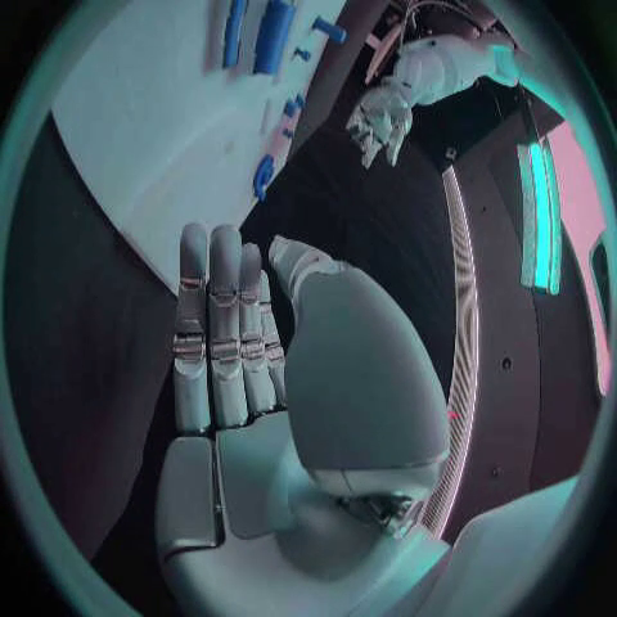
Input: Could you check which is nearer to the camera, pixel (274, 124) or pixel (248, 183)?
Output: Pixel (274, 124)
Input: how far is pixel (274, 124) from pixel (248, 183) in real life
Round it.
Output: Approximately 10 centimetres
